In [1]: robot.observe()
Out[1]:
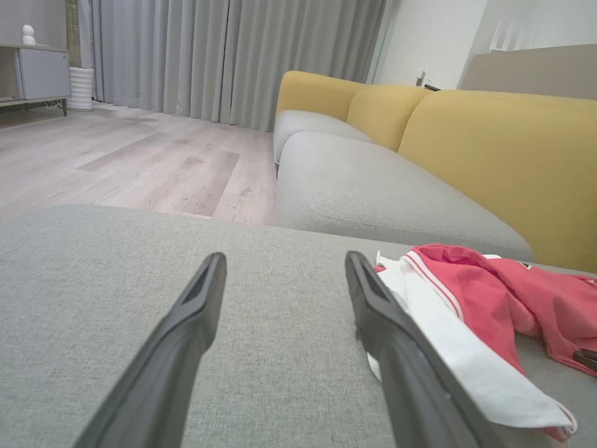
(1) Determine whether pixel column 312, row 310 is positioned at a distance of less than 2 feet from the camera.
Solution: Yes
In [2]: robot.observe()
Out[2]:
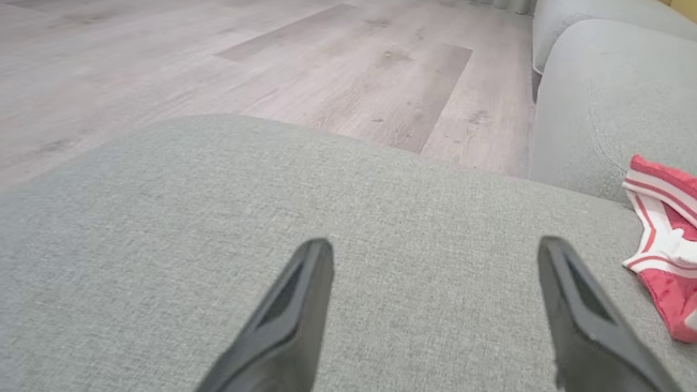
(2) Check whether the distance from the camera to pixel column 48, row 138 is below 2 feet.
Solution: No
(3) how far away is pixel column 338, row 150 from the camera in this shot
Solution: 1.4 feet
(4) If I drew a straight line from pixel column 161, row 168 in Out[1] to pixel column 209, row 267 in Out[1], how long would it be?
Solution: 5.7 feet
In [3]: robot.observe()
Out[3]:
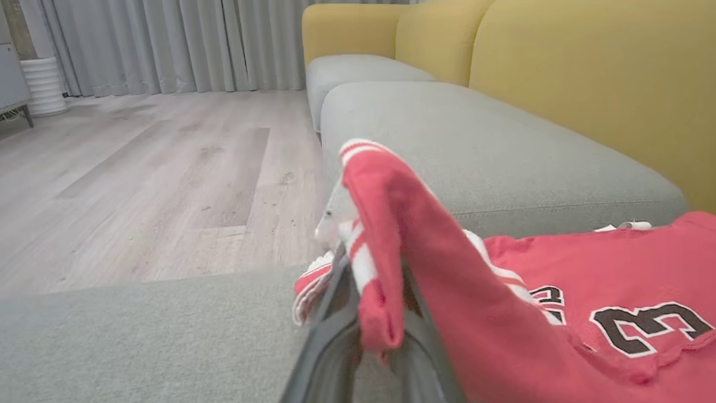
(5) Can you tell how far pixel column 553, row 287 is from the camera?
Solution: 0.9 feet
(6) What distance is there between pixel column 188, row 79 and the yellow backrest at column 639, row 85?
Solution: 11.0 feet
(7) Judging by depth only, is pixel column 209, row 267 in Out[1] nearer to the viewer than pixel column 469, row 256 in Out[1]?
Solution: Yes
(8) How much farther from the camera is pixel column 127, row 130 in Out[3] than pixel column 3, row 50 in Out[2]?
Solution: 2.2 feet
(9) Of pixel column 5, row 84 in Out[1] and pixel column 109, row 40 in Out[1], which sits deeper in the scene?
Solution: Pixel column 109, row 40 in Out[1]
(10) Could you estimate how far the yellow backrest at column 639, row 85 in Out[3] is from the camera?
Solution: 2.3 feet
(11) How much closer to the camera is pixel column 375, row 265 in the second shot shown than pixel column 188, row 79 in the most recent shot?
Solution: 9.8 feet
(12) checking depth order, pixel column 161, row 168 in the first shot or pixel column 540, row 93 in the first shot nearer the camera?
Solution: Pixel column 540, row 93 in the first shot
